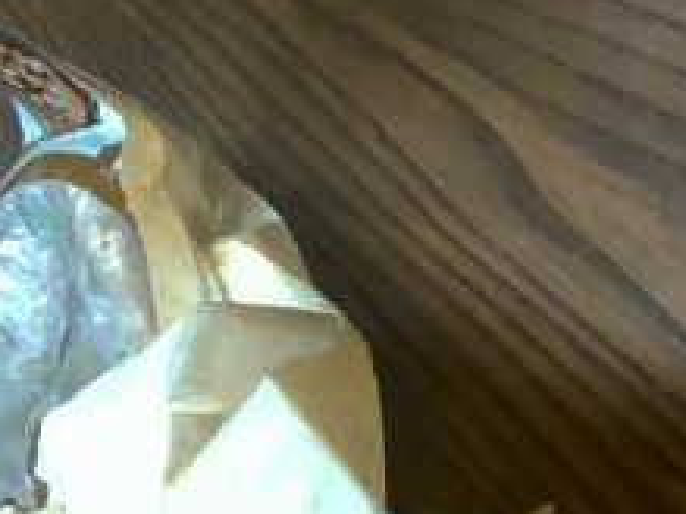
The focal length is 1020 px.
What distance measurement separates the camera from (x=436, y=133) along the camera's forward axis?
206 mm

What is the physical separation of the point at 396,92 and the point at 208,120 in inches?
2.20

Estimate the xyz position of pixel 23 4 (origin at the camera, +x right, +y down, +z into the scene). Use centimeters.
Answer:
(-9.9, -7.8, 31.2)

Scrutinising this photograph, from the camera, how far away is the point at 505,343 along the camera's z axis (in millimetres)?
188

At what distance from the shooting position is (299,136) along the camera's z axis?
229 millimetres

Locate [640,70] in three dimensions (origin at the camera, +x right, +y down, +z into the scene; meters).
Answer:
(0.050, -0.031, 0.182)

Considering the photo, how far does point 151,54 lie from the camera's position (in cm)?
26.7

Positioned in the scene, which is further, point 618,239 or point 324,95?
point 324,95

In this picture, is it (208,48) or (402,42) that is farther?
(208,48)

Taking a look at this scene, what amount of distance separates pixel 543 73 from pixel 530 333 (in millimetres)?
48

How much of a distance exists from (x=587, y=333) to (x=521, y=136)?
39 mm

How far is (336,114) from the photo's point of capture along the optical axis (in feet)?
0.73

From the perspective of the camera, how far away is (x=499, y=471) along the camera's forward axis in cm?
18.5

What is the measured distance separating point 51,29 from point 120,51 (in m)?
0.04

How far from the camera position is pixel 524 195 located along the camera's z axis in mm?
192

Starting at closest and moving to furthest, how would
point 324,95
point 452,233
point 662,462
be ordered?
point 662,462 < point 452,233 < point 324,95

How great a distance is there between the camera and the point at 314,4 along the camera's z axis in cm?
23.2
